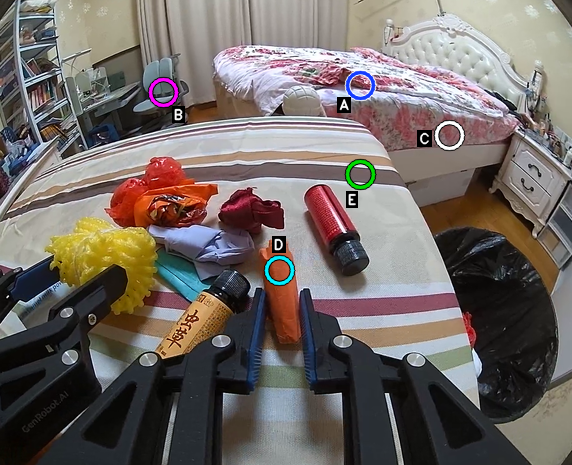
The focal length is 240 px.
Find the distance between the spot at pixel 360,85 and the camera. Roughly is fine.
59 cm
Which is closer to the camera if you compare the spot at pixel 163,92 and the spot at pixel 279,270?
the spot at pixel 279,270
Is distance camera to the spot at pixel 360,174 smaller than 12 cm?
nope
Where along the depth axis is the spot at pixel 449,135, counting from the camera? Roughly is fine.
77 cm
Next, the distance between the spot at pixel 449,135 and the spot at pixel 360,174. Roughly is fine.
89 cm
